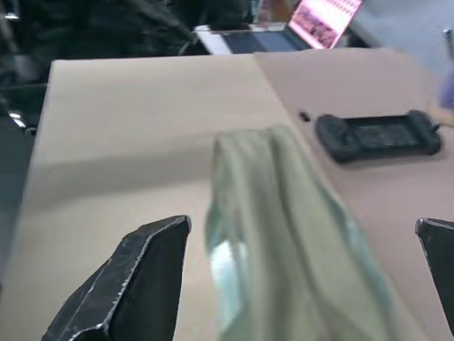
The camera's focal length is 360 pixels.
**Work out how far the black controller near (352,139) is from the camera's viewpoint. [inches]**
Roughly 21.1 in

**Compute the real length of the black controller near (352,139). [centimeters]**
Roughly 19.6 cm

